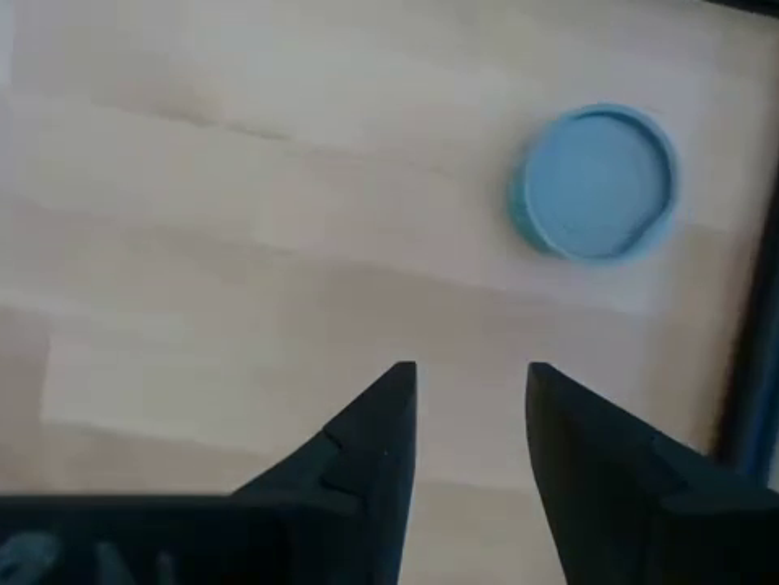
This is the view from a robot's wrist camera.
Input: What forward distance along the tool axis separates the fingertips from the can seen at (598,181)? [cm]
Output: Roughly 12.4 cm ahead of the tips.
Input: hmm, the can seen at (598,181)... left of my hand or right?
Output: I'm going with right.
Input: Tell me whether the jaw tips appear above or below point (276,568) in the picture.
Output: The jaw tips appear above point (276,568) in the picture.
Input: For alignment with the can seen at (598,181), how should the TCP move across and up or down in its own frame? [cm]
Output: Go 6.0 cm to the right and 2.1 cm up.
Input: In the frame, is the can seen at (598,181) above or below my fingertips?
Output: The can seen at (598,181) appears above the fingertips in the frame.
